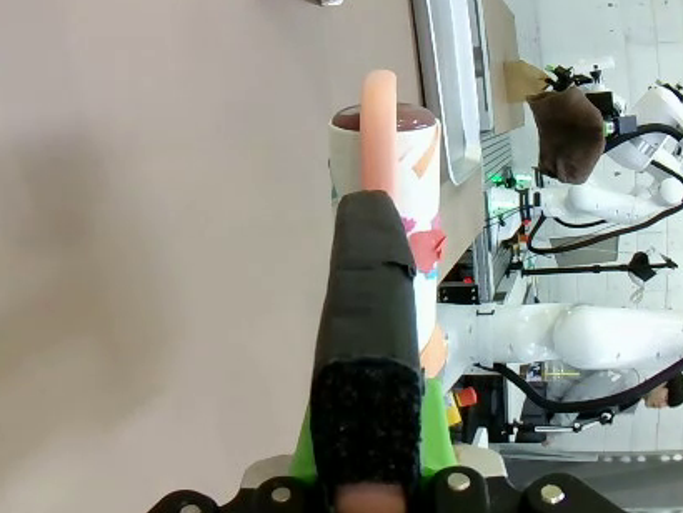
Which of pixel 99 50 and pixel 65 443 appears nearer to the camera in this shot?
pixel 65 443

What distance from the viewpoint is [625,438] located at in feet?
13.538

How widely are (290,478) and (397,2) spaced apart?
28.14 inches

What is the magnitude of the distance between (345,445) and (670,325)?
1.043 m

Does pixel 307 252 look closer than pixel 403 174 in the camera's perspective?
No

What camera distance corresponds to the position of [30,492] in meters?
0.218

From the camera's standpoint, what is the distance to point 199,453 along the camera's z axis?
331 millimetres

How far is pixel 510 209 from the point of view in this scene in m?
2.288

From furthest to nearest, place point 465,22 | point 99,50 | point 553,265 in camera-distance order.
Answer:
point 553,265 → point 465,22 → point 99,50

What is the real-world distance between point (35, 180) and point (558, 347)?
3.204 feet

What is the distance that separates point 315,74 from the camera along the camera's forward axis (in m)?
0.494

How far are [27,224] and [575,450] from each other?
4767 mm

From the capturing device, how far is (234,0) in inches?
14.79

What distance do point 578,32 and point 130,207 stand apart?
4.003m

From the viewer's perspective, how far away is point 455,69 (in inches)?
40.52

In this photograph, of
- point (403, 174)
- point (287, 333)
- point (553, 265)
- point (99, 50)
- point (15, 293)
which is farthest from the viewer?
point (553, 265)

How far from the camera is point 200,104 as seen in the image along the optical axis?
1.128ft

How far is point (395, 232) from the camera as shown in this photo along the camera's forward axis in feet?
0.480

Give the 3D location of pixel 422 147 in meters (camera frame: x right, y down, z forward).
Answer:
(0.027, -0.037, 0.199)

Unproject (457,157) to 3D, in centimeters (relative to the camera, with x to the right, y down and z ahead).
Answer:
(19.5, -16.8, 99.4)

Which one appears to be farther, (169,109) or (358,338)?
(169,109)

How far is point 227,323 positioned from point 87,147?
14.8 cm

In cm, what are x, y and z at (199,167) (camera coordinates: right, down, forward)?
(-8.4, -5.2, 34.4)
